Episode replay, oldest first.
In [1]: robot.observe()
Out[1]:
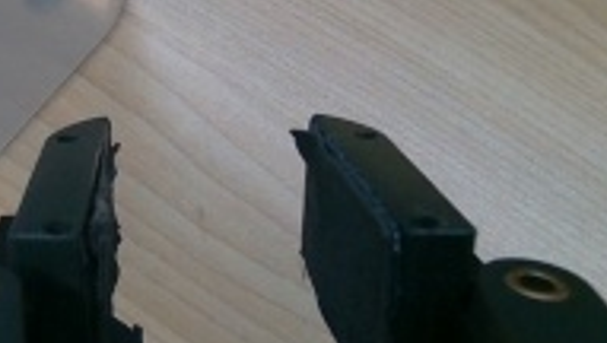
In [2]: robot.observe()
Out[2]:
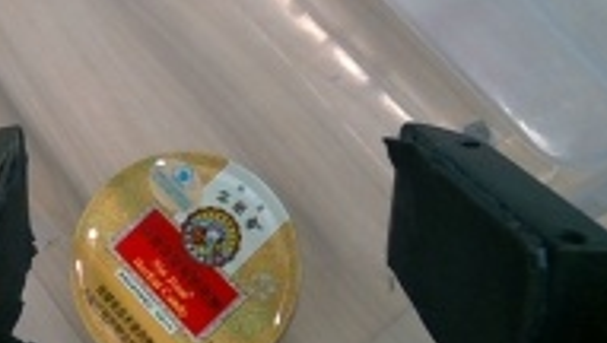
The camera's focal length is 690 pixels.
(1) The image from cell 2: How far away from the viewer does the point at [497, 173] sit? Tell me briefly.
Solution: Maybe 90mm.
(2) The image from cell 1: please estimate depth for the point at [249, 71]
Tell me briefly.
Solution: Estimated at 214mm.
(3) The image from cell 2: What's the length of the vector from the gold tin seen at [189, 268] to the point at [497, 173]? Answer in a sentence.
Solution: The distance is about 131mm.
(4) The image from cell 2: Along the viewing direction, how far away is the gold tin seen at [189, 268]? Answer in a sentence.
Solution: Its depth is about 204mm.
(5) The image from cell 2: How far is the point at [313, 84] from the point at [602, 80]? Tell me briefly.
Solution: About 99mm.
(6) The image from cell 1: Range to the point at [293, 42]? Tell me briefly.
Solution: Close to 219mm.
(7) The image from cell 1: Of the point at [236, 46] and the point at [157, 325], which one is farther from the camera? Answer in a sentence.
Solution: I think the point at [236, 46].
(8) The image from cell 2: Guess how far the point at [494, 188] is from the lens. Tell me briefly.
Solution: About 85mm from the camera.
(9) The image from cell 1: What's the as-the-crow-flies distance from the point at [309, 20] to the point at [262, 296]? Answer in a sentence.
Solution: That's roughly 89mm.
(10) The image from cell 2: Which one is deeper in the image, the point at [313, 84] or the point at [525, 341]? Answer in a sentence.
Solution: The point at [313, 84] sits farther back.
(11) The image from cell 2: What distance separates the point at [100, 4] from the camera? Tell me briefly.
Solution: 247mm or so.
